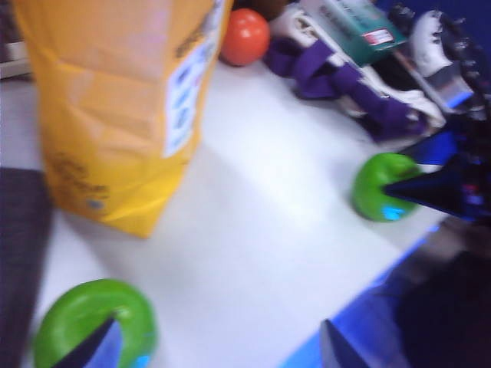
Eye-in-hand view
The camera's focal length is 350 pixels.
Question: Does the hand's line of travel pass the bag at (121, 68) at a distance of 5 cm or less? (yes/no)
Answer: No

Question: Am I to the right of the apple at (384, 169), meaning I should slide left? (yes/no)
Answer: No

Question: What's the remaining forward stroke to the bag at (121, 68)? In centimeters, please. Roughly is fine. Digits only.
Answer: 12

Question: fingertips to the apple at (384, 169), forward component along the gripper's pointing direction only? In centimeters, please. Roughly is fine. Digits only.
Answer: 29

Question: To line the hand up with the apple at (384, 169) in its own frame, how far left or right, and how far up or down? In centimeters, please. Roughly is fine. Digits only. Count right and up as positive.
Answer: [16, -10]

